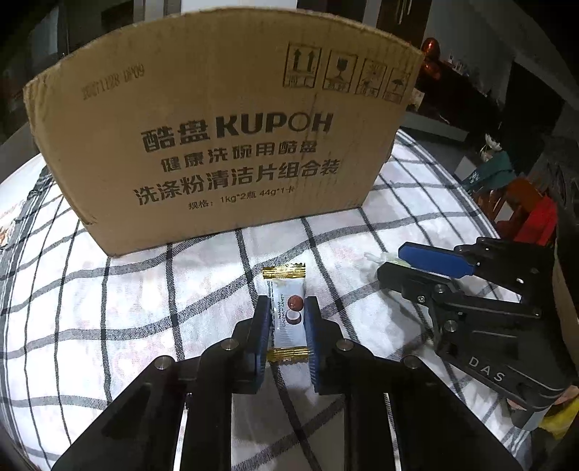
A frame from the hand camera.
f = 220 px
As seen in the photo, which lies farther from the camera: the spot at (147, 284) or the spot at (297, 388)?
The spot at (147, 284)
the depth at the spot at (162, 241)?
About 0.148 m
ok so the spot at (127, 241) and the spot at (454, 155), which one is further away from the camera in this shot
The spot at (454, 155)
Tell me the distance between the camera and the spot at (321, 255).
About 0.165 m
